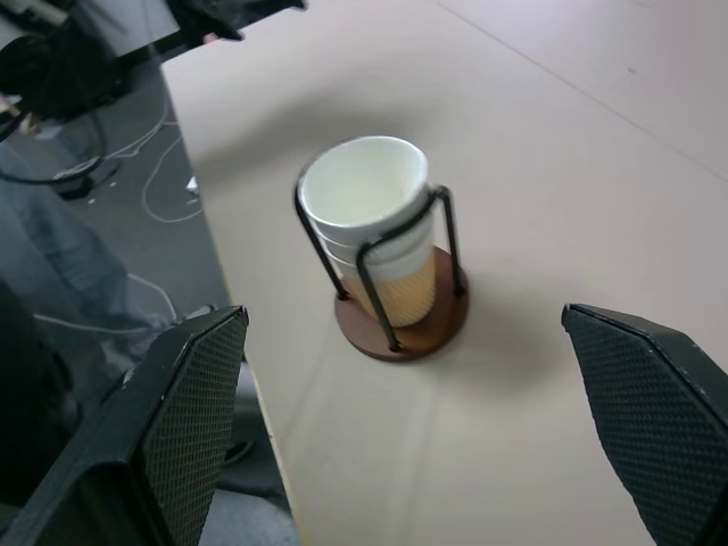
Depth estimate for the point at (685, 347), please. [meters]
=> Depth: 0.07m.
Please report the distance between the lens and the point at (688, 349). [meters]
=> About 0.07m from the camera.
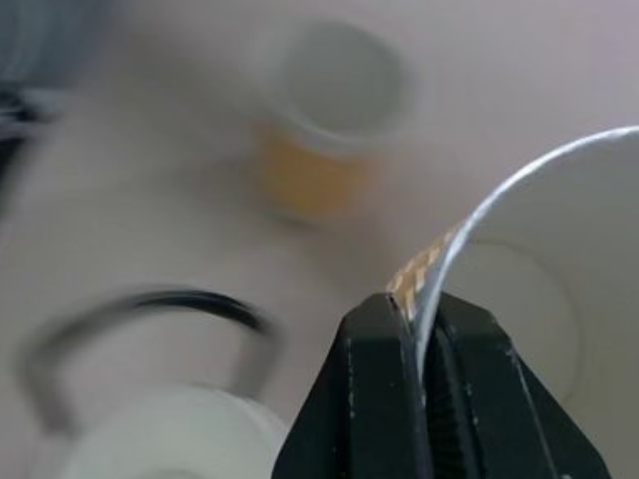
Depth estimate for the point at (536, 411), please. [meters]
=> Depth: 0.07m.
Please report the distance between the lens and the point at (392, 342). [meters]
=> About 0.07m from the camera.
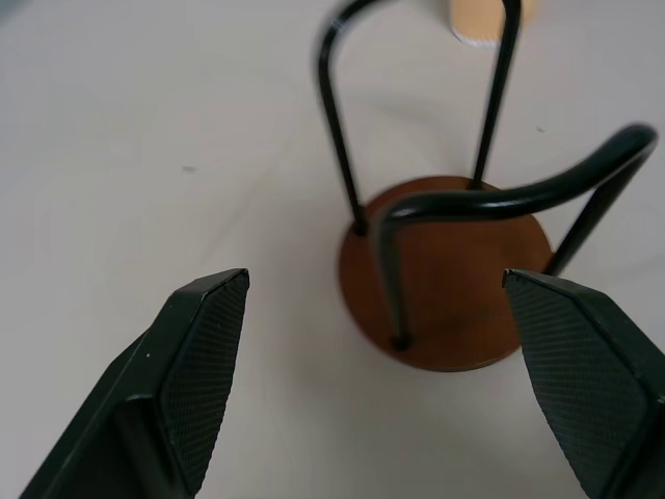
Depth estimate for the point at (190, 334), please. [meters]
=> Depth: 0.07m.
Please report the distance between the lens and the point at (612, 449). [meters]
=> About 0.06m from the camera.
